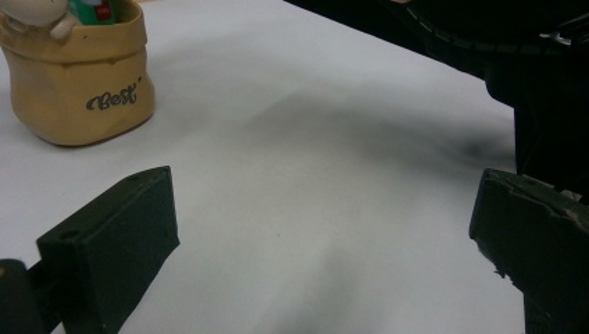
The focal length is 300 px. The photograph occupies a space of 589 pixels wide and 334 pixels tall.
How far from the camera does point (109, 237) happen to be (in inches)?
2.44

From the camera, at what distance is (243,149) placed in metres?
0.234

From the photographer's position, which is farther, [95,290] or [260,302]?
[260,302]

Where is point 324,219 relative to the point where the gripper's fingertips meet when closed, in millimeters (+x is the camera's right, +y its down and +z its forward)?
(10, 27, 87)

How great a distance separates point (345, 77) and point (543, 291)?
13.06 inches

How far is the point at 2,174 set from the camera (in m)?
0.175

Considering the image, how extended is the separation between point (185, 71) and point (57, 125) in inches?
5.58

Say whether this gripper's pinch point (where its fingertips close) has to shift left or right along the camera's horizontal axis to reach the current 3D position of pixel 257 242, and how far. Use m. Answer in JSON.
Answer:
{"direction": "left", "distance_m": 0.031}

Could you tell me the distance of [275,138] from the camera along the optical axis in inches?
9.94

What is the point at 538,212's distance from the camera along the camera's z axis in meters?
0.066

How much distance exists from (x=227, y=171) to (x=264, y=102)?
0.103 metres

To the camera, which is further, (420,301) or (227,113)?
(227,113)

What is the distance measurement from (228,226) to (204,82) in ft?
0.559

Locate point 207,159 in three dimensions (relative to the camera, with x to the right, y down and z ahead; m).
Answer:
(-0.063, -0.006, 0.218)

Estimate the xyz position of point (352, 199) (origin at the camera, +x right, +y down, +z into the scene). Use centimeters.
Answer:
(4.2, 2.3, 21.8)

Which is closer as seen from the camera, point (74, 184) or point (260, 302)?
point (260, 302)

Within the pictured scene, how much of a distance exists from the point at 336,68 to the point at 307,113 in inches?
4.83

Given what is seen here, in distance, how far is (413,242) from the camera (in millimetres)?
201

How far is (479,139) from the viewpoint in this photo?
0.325 m

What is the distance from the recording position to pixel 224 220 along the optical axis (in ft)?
0.599

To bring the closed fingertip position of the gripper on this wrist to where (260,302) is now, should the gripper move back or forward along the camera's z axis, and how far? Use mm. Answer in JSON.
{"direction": "forward", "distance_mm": 38}

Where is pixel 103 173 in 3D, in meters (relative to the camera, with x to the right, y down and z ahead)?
(-0.121, 0.004, 0.190)

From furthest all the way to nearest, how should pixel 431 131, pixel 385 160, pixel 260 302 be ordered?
1. pixel 431 131
2. pixel 385 160
3. pixel 260 302

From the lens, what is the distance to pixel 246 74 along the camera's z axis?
324 mm

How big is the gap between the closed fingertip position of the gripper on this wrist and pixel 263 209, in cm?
8.9

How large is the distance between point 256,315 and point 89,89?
0.161m

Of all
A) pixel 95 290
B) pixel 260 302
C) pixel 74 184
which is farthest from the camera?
pixel 74 184
